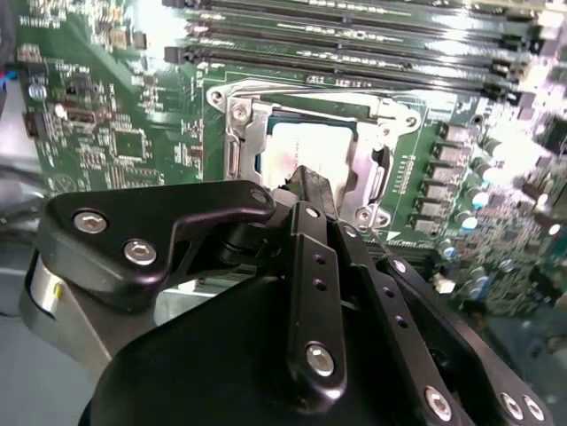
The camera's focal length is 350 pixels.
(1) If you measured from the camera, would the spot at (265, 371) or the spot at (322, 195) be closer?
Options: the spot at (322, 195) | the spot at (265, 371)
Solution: the spot at (265, 371)
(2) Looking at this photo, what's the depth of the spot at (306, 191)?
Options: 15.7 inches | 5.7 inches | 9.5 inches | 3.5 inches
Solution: 5.7 inches
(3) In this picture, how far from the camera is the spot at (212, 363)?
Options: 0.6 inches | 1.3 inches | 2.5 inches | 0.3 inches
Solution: 2.5 inches
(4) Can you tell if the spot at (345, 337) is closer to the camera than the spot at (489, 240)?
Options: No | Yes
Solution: Yes
